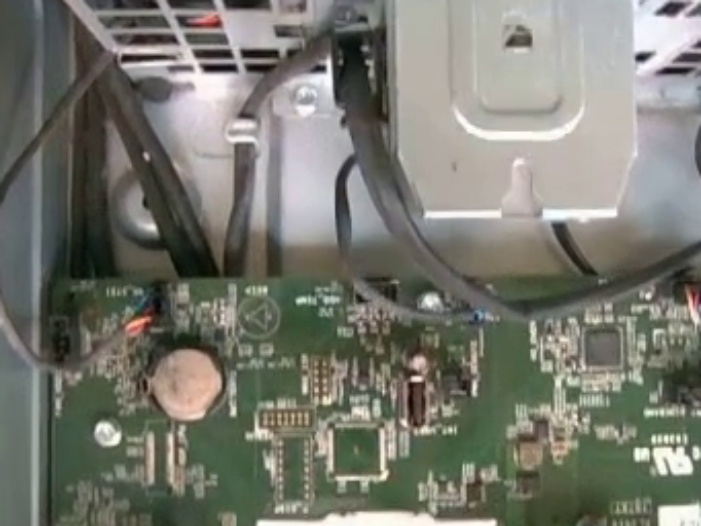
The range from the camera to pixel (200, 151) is 260 mm.
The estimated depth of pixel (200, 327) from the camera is 239 mm.
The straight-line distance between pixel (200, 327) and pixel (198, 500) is 50 mm.
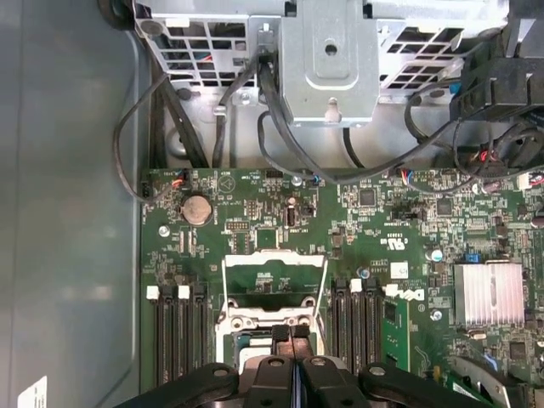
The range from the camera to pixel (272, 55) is 186 mm.
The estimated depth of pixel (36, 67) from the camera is 126 mm.
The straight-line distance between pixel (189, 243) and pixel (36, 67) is 140 mm.
